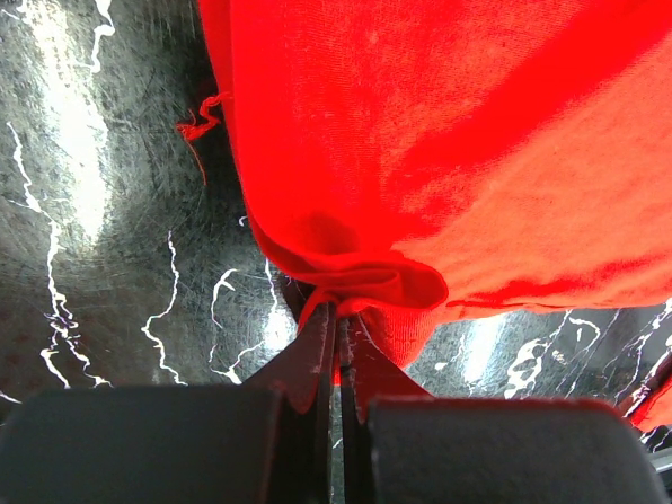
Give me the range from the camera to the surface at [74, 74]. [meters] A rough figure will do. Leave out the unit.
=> 0.11
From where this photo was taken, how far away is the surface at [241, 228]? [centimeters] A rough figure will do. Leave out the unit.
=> 15
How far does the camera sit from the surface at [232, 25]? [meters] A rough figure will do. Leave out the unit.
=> 0.11
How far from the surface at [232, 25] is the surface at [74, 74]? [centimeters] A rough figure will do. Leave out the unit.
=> 4
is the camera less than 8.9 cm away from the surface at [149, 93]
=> no
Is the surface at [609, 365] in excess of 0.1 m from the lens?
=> yes
